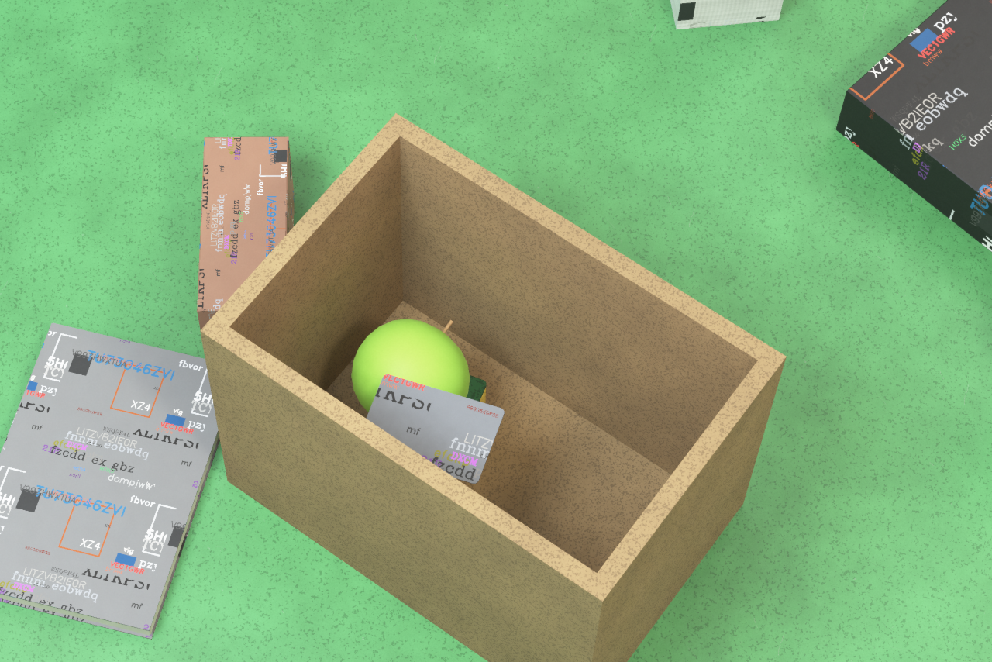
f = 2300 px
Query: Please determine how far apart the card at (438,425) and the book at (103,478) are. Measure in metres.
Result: 0.25 m
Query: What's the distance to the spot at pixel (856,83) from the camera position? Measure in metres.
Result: 1.71 m
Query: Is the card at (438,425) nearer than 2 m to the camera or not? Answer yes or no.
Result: Yes
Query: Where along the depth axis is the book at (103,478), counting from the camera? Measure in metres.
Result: 1.58 m
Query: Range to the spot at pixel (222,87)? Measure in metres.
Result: 1.76 m
